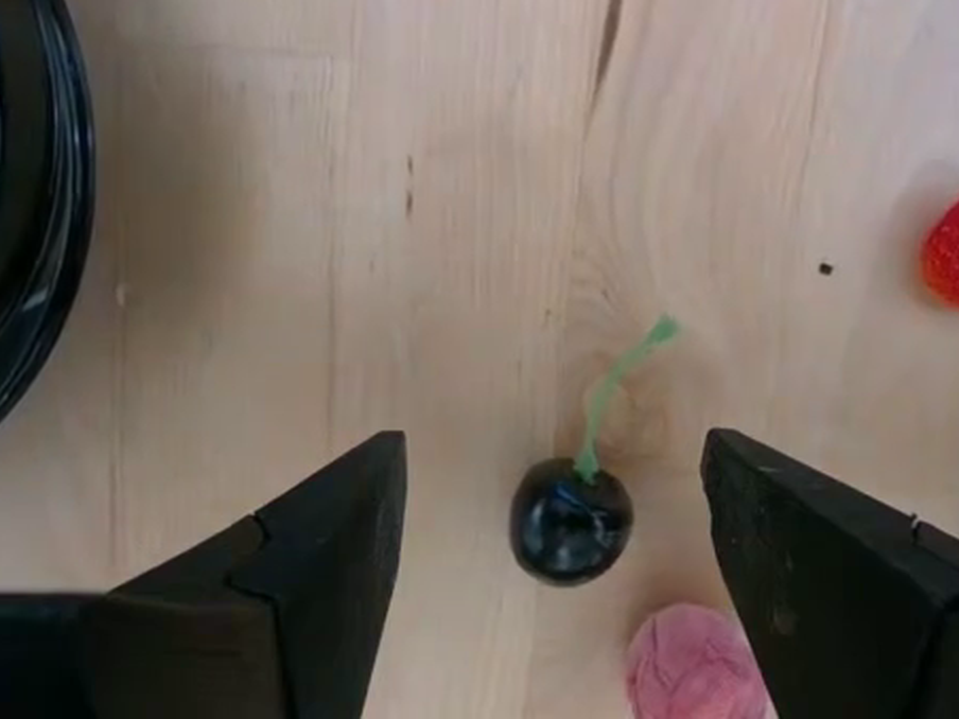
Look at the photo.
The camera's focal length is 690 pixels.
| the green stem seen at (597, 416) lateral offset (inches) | 0.6 right |
